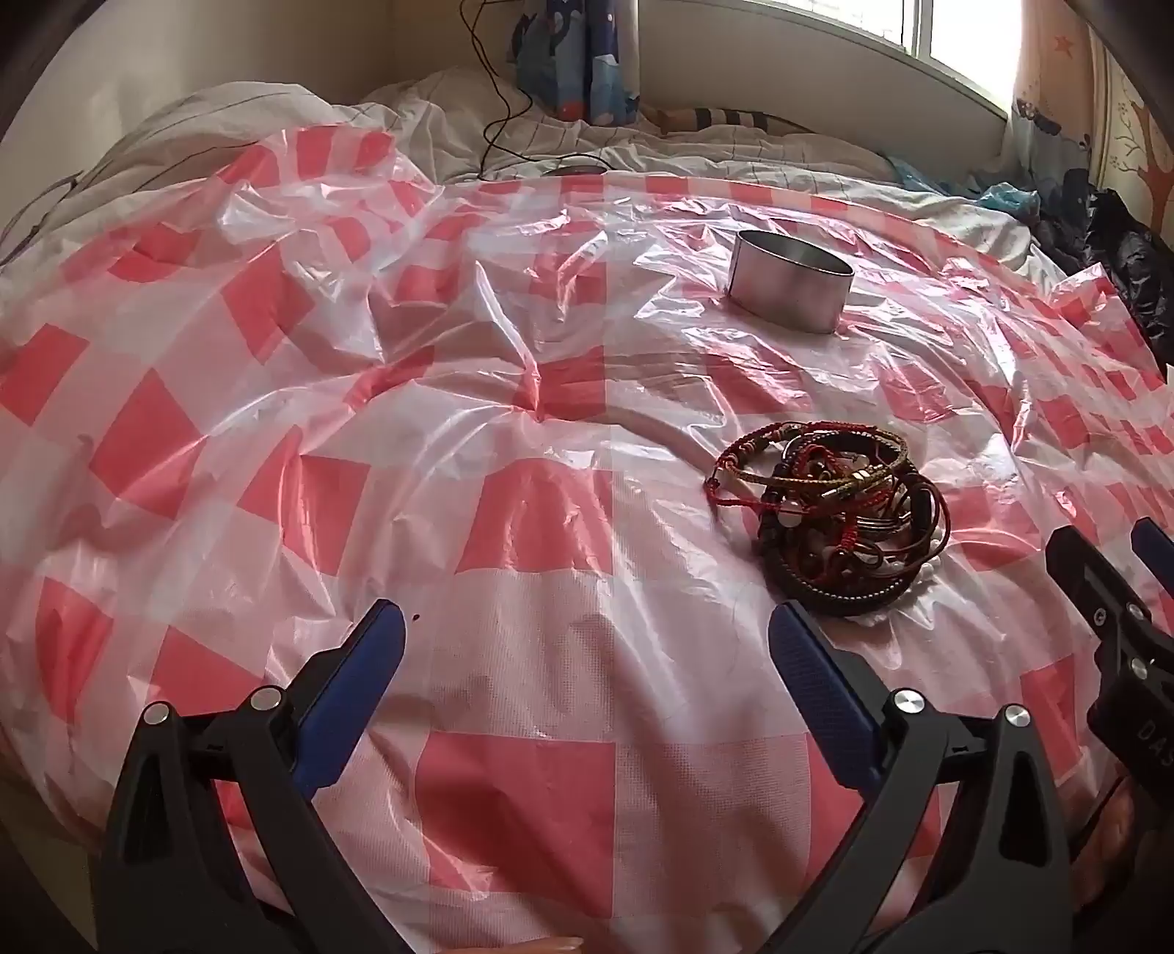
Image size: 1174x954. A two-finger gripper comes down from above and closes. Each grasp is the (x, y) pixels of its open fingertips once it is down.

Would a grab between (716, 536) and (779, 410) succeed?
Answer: No

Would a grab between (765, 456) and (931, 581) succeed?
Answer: Yes

